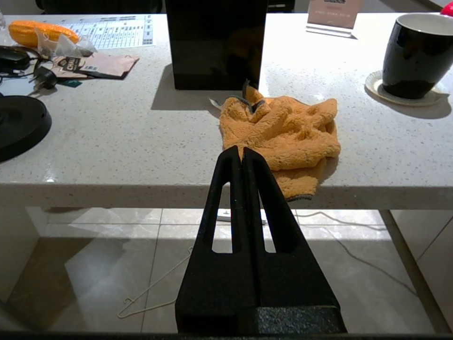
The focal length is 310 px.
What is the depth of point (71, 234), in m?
1.418
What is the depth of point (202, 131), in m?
0.408
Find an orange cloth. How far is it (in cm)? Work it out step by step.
Position in the image: (282, 134)
Edge pixels: (222, 136), (339, 154)
Apparent size = sqrt((339 - 222)**2 + (154 - 136)**2) = 118 px
Real size ~ 13.7 cm
Depth = focal length * real size / apparent size = 310 * 13.7 / 118 = 36.0 cm
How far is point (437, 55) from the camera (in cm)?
40.6
